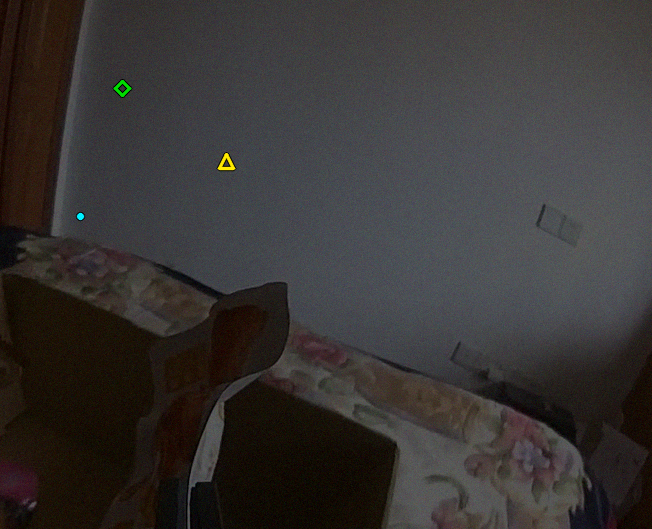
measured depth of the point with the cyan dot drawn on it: 2.1 m
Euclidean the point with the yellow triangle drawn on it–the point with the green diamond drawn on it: 0.5 m
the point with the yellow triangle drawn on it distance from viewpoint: 1.9 m
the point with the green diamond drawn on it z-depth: 1.9 m
